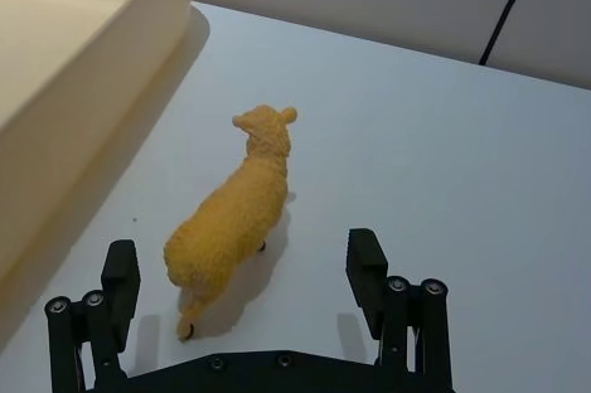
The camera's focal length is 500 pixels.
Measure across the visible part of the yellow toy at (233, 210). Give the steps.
Physical span ≈ 10.1 cm
Endpoints: (178, 312), (291, 107)
Span in the image = sqrt((291 - 178)^2 + (312 - 107)^2) = 234 px
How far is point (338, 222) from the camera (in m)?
0.253
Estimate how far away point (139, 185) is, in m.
0.257
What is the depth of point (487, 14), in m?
0.364
